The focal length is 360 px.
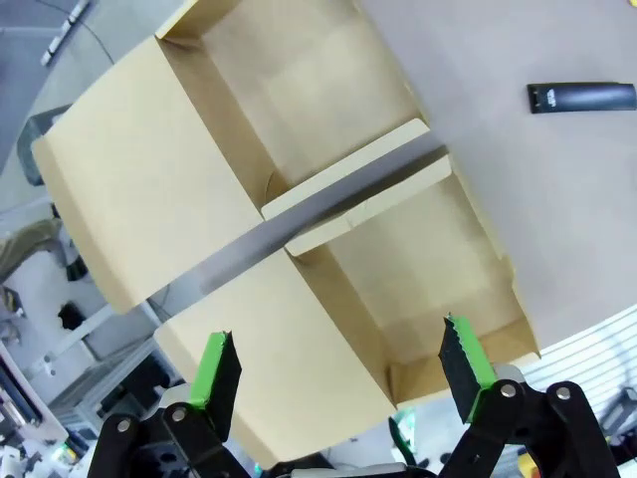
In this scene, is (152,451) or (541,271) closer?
(152,451)

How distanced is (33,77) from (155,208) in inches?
82.32

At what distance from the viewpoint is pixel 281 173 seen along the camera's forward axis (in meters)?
0.418

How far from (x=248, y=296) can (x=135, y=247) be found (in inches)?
5.21

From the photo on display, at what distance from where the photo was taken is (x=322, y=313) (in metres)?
0.368

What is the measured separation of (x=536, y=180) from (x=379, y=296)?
23.3cm

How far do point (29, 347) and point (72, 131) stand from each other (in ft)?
12.107

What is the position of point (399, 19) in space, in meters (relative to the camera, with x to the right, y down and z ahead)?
(0.083, -0.237, 0.322)

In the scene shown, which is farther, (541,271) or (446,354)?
(541,271)

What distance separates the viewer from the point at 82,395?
134.0 centimetres

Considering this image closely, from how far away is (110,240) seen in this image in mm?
348

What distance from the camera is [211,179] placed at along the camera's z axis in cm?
34.2

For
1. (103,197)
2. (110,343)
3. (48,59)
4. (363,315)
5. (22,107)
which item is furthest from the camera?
(110,343)

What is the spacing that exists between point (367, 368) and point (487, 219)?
208 mm

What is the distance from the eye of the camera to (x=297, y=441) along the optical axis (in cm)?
40.7

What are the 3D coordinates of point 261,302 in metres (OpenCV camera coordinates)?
(-0.061, 0.059, 0.368)

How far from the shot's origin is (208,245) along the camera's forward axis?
351 mm

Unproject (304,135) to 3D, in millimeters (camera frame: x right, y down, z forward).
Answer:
(-18, -123, 396)

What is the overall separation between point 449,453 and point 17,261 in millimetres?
2148

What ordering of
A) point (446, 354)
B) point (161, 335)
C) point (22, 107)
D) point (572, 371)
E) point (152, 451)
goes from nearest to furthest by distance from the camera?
point (152, 451), point (446, 354), point (161, 335), point (572, 371), point (22, 107)

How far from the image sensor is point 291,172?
416mm

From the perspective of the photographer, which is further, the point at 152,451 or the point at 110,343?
the point at 110,343

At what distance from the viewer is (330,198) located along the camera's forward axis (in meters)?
0.416
